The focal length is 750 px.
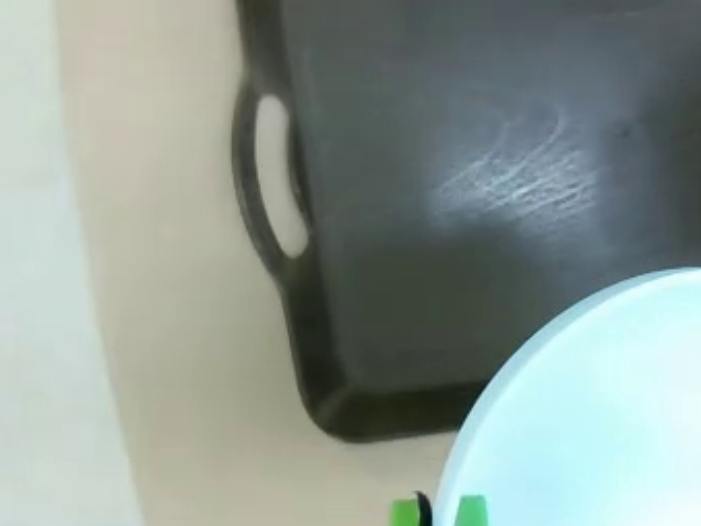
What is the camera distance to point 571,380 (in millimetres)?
145

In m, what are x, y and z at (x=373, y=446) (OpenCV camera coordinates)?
(0.012, 0.103, 0.415)

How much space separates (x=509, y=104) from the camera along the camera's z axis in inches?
15.49

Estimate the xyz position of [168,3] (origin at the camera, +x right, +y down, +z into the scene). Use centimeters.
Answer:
(-9.9, -13.9, 38.0)

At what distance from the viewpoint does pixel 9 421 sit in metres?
0.43

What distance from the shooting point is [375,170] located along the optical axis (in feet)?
1.30

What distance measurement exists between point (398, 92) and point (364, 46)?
3.0 cm

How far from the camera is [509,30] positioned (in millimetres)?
389

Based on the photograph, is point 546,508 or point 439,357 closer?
point 546,508

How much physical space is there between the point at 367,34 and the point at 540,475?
0.29m

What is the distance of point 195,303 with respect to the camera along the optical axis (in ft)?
1.31

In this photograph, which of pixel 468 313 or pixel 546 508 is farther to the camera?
pixel 468 313

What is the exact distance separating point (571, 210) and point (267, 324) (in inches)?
6.99

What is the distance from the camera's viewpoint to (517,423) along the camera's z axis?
14.4 centimetres

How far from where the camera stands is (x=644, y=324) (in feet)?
0.47

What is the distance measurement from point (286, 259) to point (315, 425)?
93mm

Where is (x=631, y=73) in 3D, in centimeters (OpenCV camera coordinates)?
(15.8, -10.8, 39.5)

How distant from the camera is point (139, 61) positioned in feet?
1.26

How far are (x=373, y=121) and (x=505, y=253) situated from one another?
101 millimetres

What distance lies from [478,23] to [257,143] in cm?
13.6

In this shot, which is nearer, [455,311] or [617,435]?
[617,435]
